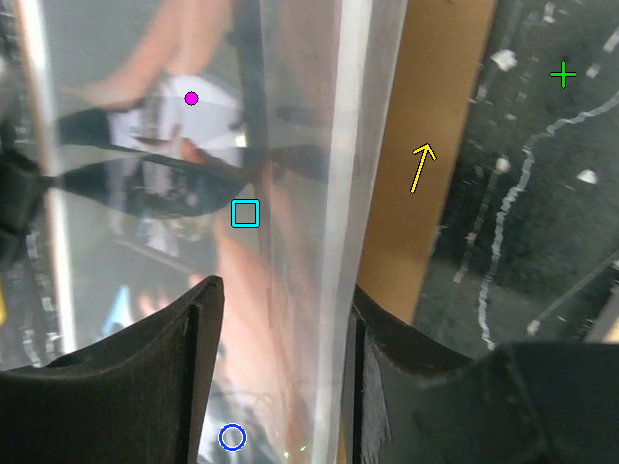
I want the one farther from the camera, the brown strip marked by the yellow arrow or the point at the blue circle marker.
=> That's the point at the blue circle marker.
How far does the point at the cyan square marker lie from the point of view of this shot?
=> Its depth is about 22.2 cm.
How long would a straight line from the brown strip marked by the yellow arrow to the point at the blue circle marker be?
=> Straight line: 23.7 cm.
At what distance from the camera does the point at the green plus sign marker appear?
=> Its depth is about 13.8 cm.
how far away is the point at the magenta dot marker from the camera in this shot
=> That's 21.8 cm.
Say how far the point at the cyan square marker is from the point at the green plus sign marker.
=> Approximately 15.0 cm.
